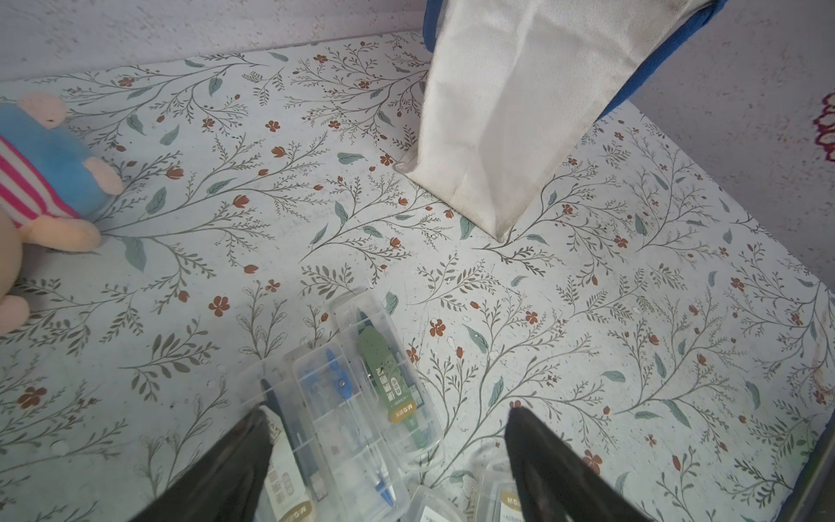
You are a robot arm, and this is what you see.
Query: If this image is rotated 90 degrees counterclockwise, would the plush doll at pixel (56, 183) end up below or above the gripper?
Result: below
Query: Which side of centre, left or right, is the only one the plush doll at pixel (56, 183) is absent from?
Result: right
